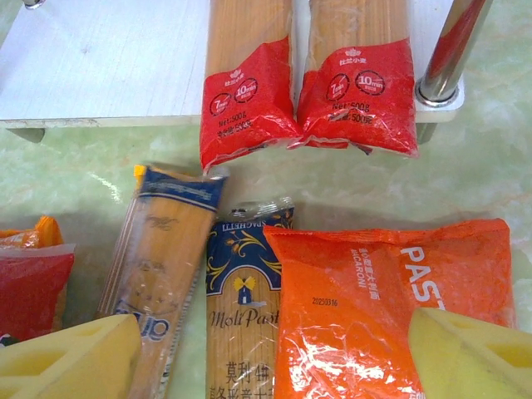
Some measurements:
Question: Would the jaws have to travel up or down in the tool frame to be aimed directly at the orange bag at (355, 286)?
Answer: Move down.

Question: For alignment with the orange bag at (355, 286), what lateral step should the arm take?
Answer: Just about 5.6 cm right.

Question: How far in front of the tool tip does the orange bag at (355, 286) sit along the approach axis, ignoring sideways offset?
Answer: Approx. 10.2 cm.

